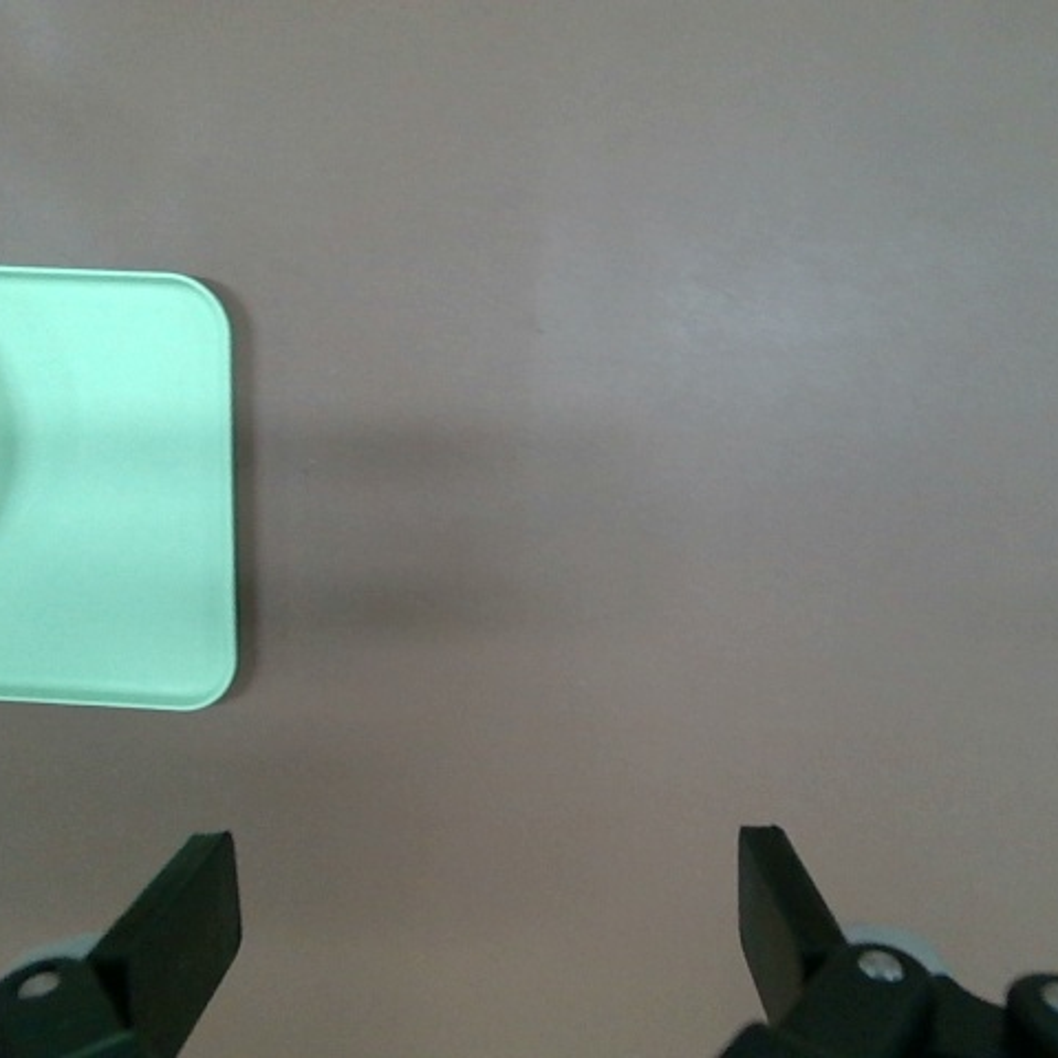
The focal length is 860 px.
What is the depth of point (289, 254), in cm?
49.3
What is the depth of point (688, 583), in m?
0.520
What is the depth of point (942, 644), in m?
0.521
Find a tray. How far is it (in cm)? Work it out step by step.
Position in the image: (71, 583)
Edges: (33, 699), (42, 269)
Size in pixels = √((42 - 33)² + (699 - 269)²) = 430 px
Real size ≈ 26.7 cm
Depth = focal length · real size / size in pixels = 860 · 26.7 / 430 = 53.4 cm
